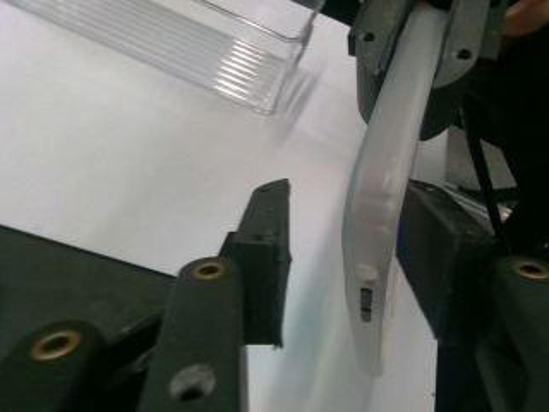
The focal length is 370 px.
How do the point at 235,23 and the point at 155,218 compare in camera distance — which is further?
the point at 235,23

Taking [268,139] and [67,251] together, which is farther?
[268,139]

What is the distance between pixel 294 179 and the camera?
0.288m

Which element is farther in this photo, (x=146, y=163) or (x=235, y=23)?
(x=235, y=23)

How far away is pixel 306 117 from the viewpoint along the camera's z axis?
1.100 feet

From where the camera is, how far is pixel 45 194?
0.766 ft

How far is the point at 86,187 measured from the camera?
24.3cm

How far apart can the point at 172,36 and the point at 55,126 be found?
14.8 cm

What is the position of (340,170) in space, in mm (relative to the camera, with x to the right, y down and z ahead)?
(55, -29, 306)

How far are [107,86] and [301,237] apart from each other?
191 millimetres

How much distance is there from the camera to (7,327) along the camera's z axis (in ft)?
0.585

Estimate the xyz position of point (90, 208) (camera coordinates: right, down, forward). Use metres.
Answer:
(-0.111, 0.002, 0.235)

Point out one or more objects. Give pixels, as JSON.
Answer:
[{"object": "side buttons", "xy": [362, 297]}]

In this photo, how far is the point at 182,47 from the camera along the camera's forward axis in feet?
1.152

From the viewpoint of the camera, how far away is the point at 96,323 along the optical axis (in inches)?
7.37

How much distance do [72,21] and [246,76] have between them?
152mm

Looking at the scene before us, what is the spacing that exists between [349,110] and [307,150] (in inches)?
3.14

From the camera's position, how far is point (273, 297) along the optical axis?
8.1 cm
